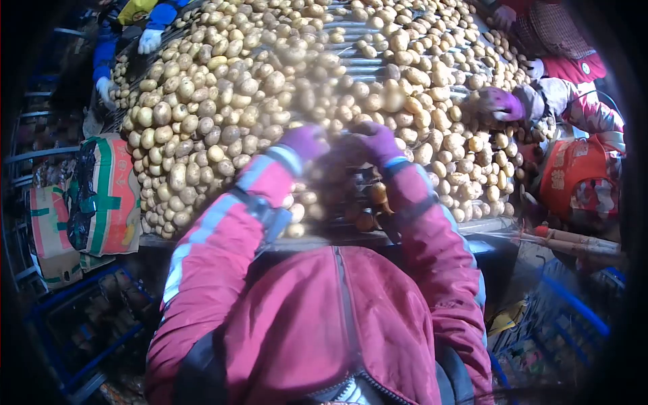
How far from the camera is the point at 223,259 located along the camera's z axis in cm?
27.7

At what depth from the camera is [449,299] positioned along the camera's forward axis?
0.719 ft

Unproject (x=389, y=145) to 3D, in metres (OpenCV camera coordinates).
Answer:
(0.144, -0.122, 0.393)

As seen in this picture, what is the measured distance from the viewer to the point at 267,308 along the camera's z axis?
0.654 feet

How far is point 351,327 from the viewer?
16.0 centimetres

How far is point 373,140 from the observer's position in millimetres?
386

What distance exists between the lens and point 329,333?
0.156m

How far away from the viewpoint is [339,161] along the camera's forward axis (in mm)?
491

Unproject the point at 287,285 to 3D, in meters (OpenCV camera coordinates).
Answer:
(-0.037, 0.096, 0.233)

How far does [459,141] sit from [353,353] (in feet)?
1.826

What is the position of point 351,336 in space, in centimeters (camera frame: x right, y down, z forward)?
(2.8, 11.2, 15.0)

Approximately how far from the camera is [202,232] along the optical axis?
27.3 cm

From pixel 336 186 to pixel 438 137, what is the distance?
301mm

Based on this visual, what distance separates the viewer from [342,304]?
19.2 cm
